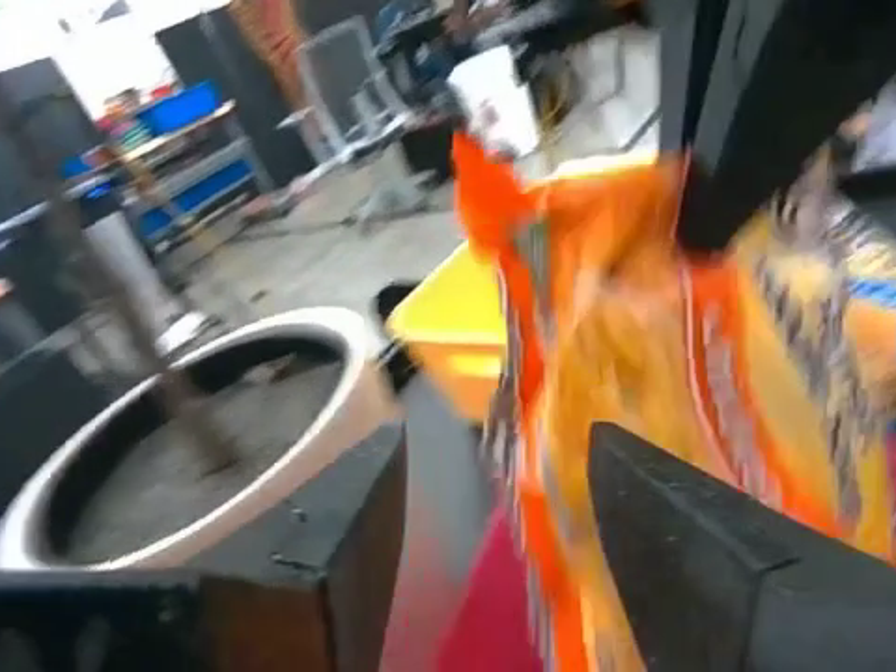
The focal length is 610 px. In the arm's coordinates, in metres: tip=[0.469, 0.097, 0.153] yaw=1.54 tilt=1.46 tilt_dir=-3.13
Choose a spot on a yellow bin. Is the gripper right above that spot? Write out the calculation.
Yellow bin: at (445, 336)
Going straight down, the gripper lands at: (543, 550)
Error right in the image ≈ -0.037 m
Error up in the image ≈ 0.198 m
Image right, in the arm's axes = (cos(yaw), sin(yaw)) = (cos(1.54), sin(1.54)) = (0.031, 1.000)
Image up, in the arm's axes = (-sin(yaw), cos(yaw)) = (-1.000, 0.031)
Move = error right · image right + error up · image up = -0.037 · (0.031, 1.000) + 0.198 · (-1.000, 0.031) = (-0.199, -0.031) m
New position = tip + move = (0.469, 0.097) + (-0.199, -0.031) = (0.270, 0.066) m
Length of the move = √((-0.199)² + (-0.031)²) = 0.201 m
Lined up (within 0.02 m)? 0.201 ≥ 0.02, so no
